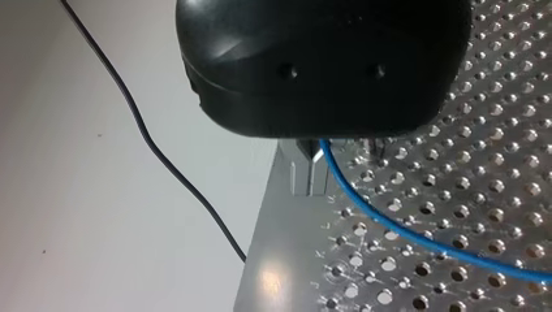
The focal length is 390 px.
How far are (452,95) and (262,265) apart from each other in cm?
18.3

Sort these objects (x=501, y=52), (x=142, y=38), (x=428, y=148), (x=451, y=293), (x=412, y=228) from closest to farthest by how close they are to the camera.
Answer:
(x=451, y=293) < (x=412, y=228) < (x=428, y=148) < (x=501, y=52) < (x=142, y=38)

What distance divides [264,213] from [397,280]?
0.099 m

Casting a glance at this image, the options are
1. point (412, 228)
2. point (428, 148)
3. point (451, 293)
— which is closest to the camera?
point (451, 293)

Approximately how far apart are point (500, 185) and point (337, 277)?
119 millimetres

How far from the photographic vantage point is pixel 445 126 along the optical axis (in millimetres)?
280

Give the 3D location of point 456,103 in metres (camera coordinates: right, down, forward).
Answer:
(0.127, -0.047, 0.286)

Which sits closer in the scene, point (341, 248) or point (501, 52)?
point (341, 248)

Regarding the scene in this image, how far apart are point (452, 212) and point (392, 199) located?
0.122ft

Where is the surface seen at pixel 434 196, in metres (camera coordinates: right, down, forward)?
(0.100, 0.019, 0.259)

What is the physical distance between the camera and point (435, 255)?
0.241 meters

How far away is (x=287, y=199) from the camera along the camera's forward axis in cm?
28.3

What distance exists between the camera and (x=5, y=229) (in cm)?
78.9

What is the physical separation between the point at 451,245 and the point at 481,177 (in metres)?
0.050

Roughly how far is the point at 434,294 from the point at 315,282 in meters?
0.070

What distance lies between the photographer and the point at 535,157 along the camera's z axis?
254 mm

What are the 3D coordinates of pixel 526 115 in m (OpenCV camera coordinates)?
(0.167, -0.036, 0.269)

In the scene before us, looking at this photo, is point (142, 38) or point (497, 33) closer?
point (497, 33)

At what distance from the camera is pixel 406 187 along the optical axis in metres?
0.266

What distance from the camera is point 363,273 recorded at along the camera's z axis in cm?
24.7

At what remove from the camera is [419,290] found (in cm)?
23.4

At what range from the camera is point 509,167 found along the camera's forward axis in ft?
0.838

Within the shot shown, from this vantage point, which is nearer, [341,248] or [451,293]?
[451,293]
